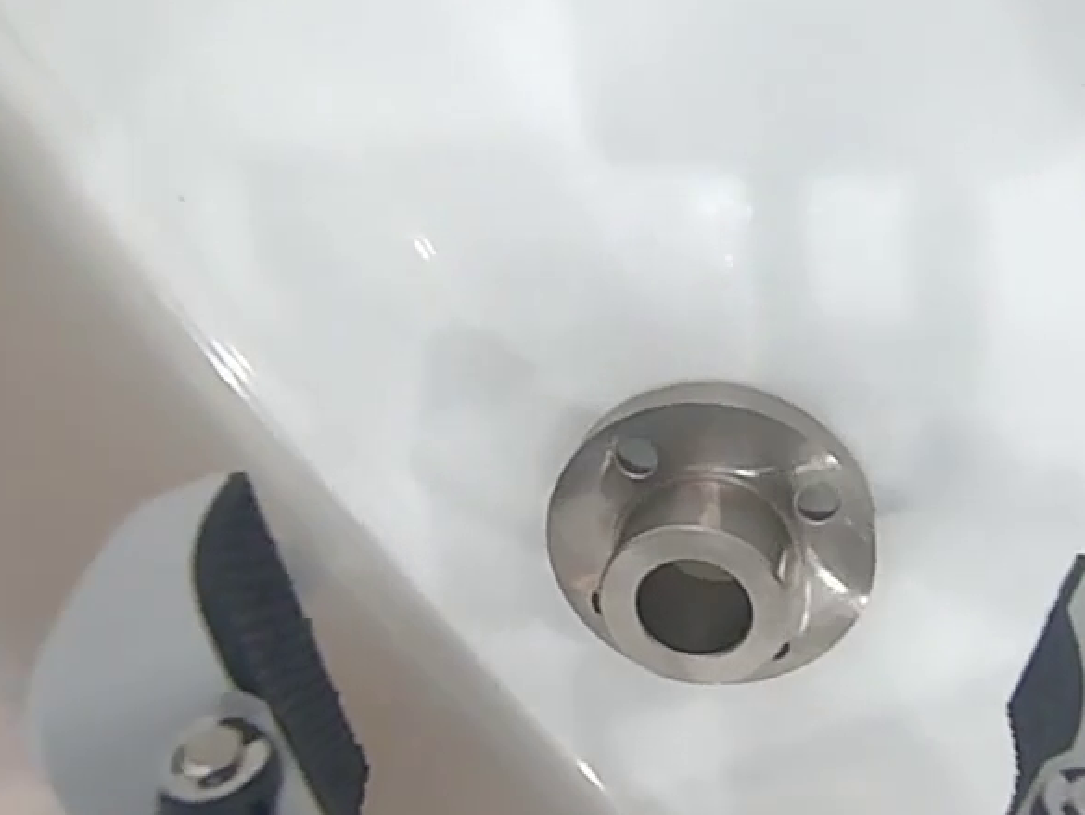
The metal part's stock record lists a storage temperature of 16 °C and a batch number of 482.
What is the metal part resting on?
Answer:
The metal part is resting on a shiny white surface.
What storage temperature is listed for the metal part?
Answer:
The listed storage temperature is 16 °C.
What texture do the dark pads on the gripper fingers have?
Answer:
The dark pads have a ribbed texture with fine ridges.
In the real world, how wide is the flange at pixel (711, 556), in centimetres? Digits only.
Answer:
5
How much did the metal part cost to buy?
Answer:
The photo can't show what the metal part cost.
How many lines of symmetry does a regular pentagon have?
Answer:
A regular pentagon has five lines of symmetry.
